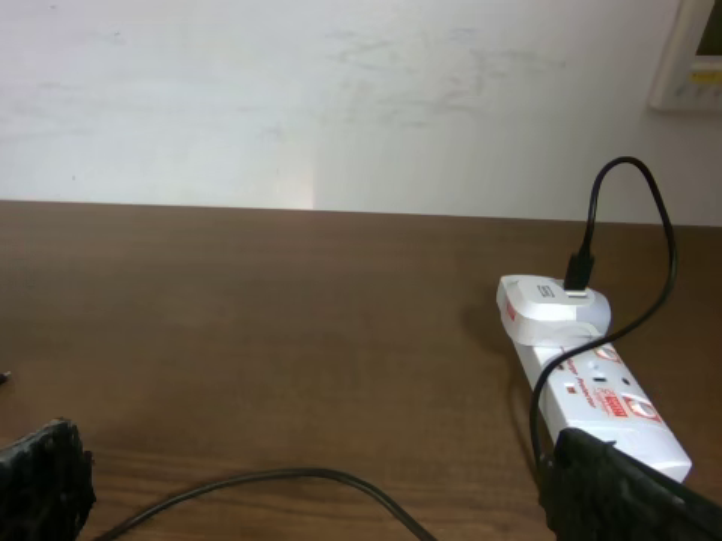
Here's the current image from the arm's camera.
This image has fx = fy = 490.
Question: The surface at (x=450, y=256) and the surface at (x=360, y=441): which of them is farther from the lens?
Answer: the surface at (x=450, y=256)

Question: Give me the difference in range between the surface at (x=503, y=136) and the surface at (x=685, y=326), the first being farther. Roughly is fine.
Answer: roughly 135 mm

Question: In terms of depth, which comes first from the camera: the surface at (x=71, y=126) or the surface at (x=316, y=275)?
Answer: the surface at (x=316, y=275)

Question: Need depth of the surface at (x=97, y=84) from the camera. Roughly is fine.
Answer: roughly 540 mm

Question: How far is the surface at (x=685, y=326) located from the surface at (x=316, y=275)? Roughly is fine.
Answer: roughly 332 mm

Question: The surface at (x=360, y=441) to the surface at (x=503, y=136), how far? Roughly is fine.
Answer: roughly 414 mm

